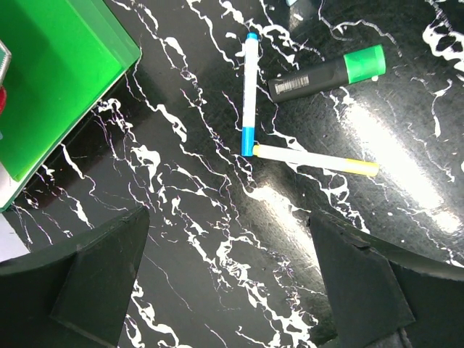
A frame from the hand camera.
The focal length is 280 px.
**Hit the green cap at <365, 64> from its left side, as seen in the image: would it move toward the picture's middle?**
no

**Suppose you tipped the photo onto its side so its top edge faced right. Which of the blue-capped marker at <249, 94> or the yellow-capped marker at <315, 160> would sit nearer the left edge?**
the yellow-capped marker

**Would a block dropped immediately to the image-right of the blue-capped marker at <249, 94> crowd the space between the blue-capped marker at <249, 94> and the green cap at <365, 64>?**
yes

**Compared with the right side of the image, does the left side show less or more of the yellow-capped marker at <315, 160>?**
less

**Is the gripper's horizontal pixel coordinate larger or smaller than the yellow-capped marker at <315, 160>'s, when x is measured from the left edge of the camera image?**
smaller

